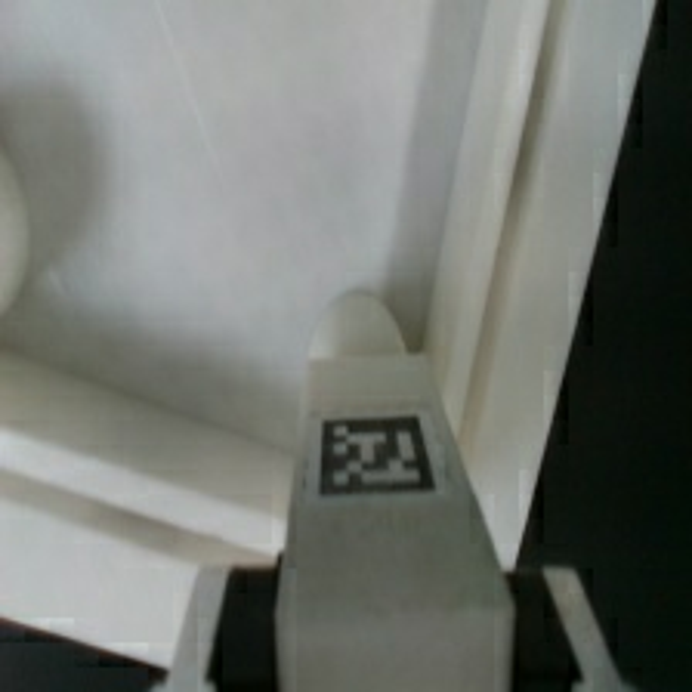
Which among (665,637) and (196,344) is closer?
(196,344)

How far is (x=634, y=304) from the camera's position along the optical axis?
0.162m

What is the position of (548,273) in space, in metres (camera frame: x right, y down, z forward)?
(0.051, -0.010, 0.127)

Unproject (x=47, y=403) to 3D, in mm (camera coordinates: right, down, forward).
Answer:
(-80, 9, 130)

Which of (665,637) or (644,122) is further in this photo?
(665,637)

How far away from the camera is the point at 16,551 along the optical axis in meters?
0.123

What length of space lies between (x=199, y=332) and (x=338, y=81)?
0.185 feet

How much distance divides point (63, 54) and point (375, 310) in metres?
0.090

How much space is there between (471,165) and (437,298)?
24 millimetres

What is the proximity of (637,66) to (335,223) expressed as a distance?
0.080 meters

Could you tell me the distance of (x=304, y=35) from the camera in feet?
0.431

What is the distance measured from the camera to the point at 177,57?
0.129 m

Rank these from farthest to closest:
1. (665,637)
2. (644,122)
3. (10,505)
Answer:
(665,637), (644,122), (10,505)

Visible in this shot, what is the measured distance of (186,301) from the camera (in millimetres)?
140

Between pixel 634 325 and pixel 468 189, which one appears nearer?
pixel 468 189

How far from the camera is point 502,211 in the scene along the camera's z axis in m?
0.123

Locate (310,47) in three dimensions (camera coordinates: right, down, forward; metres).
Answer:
(-0.011, -0.045, 0.132)

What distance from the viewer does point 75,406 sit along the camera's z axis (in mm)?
133

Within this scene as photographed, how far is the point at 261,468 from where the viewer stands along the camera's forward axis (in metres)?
0.140

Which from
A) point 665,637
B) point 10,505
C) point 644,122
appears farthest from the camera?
point 665,637

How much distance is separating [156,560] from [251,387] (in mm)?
37

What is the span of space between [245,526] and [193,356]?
0.111 feet

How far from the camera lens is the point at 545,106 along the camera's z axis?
120 mm
